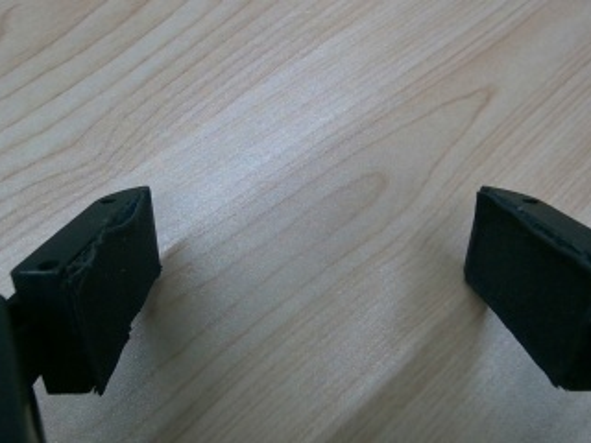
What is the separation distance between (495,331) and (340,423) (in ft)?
0.140

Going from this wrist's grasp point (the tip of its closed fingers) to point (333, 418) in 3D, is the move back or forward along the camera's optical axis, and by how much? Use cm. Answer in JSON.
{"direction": "back", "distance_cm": 2.5}

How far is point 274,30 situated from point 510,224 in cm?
9.8

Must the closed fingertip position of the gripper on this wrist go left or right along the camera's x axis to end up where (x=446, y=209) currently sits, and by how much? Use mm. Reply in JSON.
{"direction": "right", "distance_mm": 33}

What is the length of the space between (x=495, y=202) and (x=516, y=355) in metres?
0.038

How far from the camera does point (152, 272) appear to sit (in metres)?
0.094

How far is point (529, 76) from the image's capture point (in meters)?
0.129

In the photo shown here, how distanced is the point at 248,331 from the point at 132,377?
0.092ft

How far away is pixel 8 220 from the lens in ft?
0.337

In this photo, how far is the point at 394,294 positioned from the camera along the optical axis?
0.098m

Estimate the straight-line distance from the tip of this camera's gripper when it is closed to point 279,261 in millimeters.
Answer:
17

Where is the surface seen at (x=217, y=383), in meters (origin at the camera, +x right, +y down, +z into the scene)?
(-0.018, 0.036, 0.089)

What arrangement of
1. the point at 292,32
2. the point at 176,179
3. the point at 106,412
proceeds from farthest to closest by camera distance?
1. the point at 292,32
2. the point at 176,179
3. the point at 106,412

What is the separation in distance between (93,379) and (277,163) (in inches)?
2.75

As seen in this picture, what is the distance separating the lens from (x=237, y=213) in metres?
0.106

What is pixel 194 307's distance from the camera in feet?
0.313

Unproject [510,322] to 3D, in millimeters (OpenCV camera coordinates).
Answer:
(43, 20, 82)

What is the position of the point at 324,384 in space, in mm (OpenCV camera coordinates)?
(6, 37, 90)

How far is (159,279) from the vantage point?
9.8 cm

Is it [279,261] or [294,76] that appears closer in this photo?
[279,261]

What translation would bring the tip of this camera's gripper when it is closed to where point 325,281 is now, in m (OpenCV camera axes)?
(0.000, 0.008, -0.014)

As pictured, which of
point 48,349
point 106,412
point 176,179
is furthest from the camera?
point 176,179

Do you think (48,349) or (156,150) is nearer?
(48,349)

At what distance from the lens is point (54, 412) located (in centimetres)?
8.5

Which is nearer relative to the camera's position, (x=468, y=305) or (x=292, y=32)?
(x=468, y=305)

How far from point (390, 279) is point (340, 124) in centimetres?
4.8

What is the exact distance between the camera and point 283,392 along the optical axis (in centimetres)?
8.9
